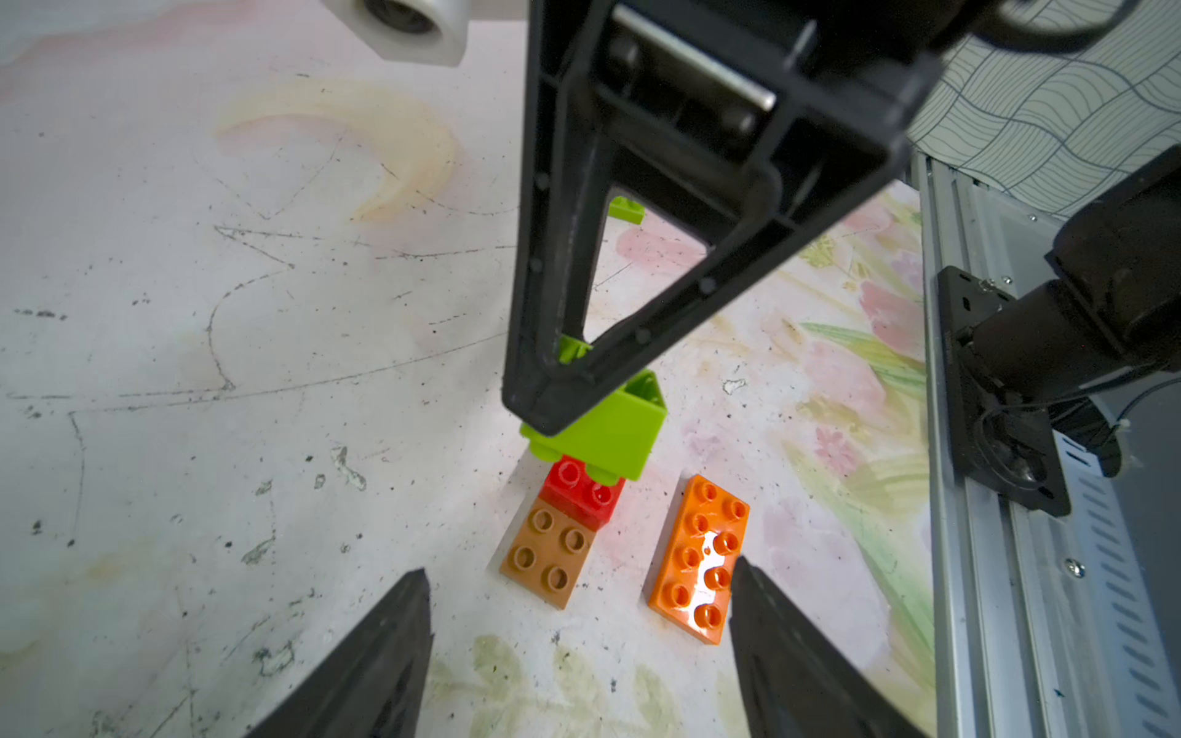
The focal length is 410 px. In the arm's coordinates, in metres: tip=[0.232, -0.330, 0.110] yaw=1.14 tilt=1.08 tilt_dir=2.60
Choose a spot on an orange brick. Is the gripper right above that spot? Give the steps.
Orange brick: pixel (703, 556)
Going straight down, the gripper lands at: (536, 624)
Error right in the picture ≈ 0.077 m
Error up in the picture ≈ 0.027 m
Picture right, in the arm's axes = (cos(yaw), sin(yaw)) = (cos(1.14), sin(1.14)) = (0.418, 0.909)
Picture up, in the arm's axes = (-sin(yaw), cos(yaw)) = (-0.909, 0.418)
Move = error right × picture right + error up × picture up = 0.077 × (0.418, 0.909) + 0.027 × (-0.909, 0.418) = (0.008, 0.081) m
Goal = tip + move = (0.232, -0.330) + (0.008, 0.081) = (0.240, -0.249) m
Distance to move = √(0.008² + 0.081²) = 0.081 m
Lined up (within 0.02 m)? 0.081 ≥ 0.02, so no
